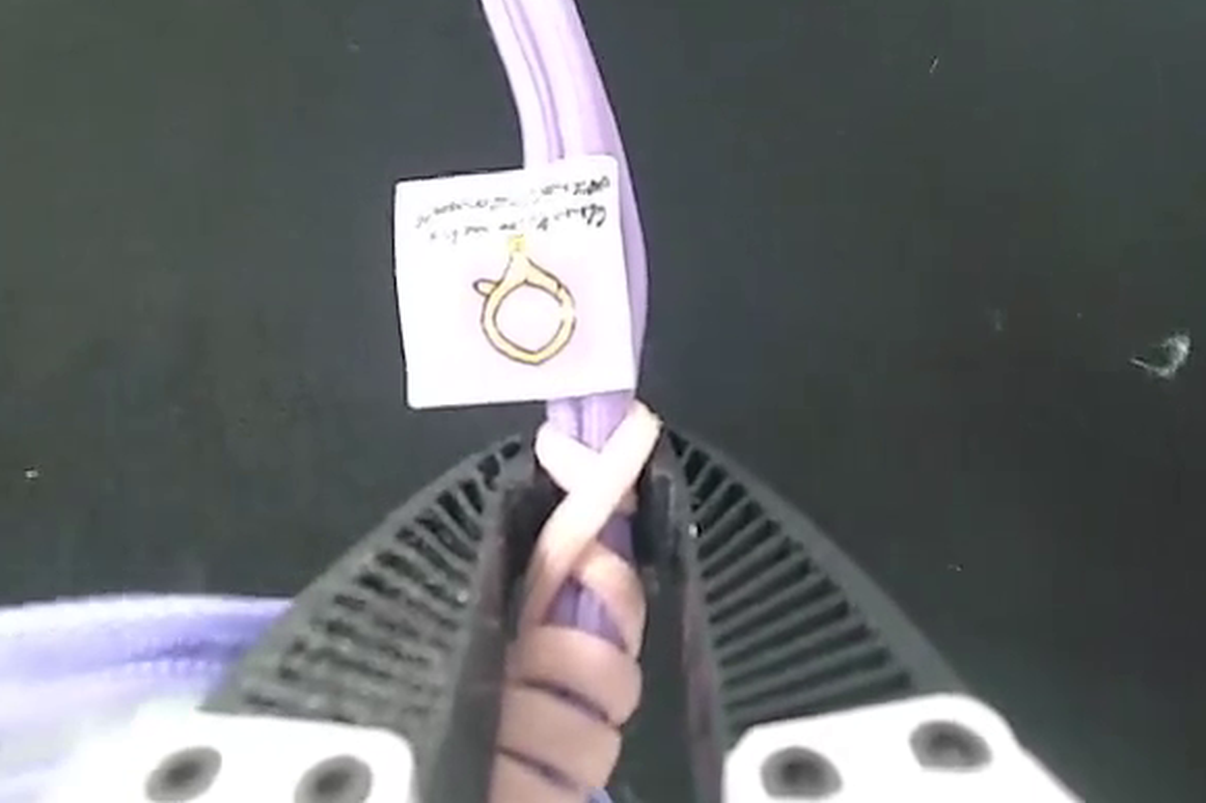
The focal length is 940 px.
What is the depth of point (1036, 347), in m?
0.330
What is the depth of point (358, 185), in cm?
36.6
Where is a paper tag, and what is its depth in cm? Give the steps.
Location: (513, 295)
Opposite edges: (502, 172), (522, 400)
Apparent size = √((522 − 502)² + (400 − 172)²) = 229 px
Real size ≈ 3.2 cm
Distance = focal length × real size / apparent size = 940 × 3.2 / 229 = 13.1 cm
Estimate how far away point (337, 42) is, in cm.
38.9
